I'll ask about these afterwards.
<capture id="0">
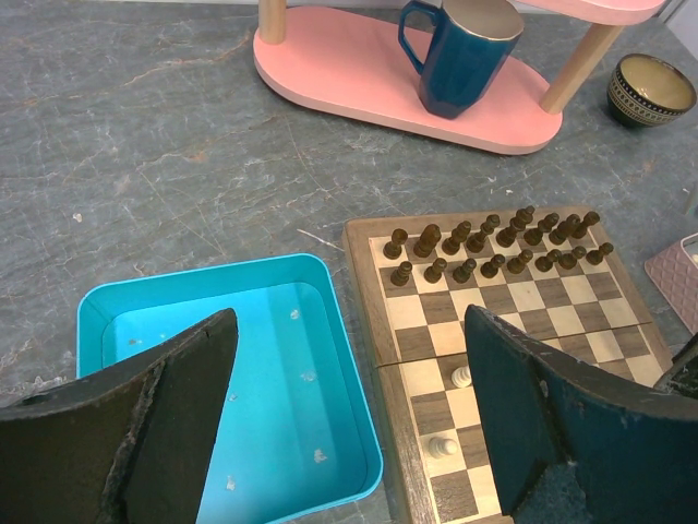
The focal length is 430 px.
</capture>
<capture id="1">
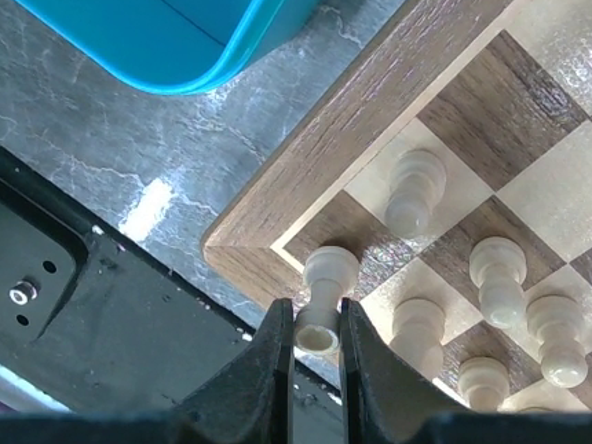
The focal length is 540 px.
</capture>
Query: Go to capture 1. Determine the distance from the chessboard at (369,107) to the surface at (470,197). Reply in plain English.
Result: distance from the chessboard at (369,107) to the surface at (470,197) is roughly 3.7 centimetres
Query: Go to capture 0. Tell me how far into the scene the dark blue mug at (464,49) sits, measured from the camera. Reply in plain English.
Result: The image puts the dark blue mug at (464,49) at a depth of 41.2 centimetres.
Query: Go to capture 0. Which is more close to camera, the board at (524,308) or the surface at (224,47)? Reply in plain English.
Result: Weighing the board at (524,308) against the surface at (224,47) for camera distance, the nearer is the board at (524,308).
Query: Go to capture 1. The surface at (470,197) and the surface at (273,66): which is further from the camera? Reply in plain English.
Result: Between the surface at (273,66) and the surface at (470,197), the one that lies farther from the camera is the surface at (273,66).
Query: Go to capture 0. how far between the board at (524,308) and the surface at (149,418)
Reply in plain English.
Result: The segment joining the board at (524,308) and the surface at (149,418) has a length of 37.0 centimetres.
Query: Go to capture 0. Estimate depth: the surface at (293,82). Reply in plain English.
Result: Looking through the camera, the surface at (293,82) is about 48.2 centimetres away.
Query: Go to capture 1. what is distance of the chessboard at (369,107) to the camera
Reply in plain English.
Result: From where the picture was taken, the chessboard at (369,107) is about 14.3 centimetres away.
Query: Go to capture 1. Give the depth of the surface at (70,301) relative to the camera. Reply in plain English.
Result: The distance from the camera to the surface at (70,301) comes out to 24.5 centimetres.
